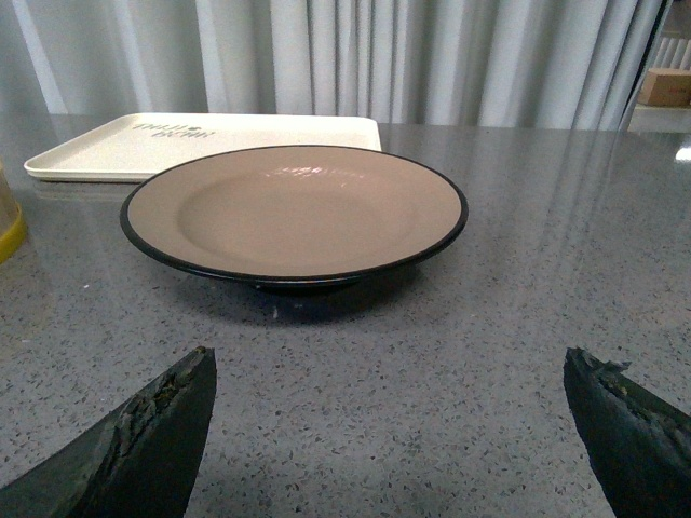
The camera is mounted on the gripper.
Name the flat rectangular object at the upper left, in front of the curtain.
It is a cream-coloured tray with dark writing on it.
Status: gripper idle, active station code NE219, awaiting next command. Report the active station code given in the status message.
The active station code is NE219.
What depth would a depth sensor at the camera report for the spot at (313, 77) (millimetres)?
The camera is 667 millimetres from the spot at (313, 77).
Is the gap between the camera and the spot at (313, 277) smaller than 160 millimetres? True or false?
False
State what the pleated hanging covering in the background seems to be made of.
Fabric
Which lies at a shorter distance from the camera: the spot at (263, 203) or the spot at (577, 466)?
The spot at (577, 466) is the nearer one.
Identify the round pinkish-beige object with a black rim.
A shallow plate or bowl
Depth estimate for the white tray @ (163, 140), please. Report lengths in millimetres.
That's 576 millimetres.
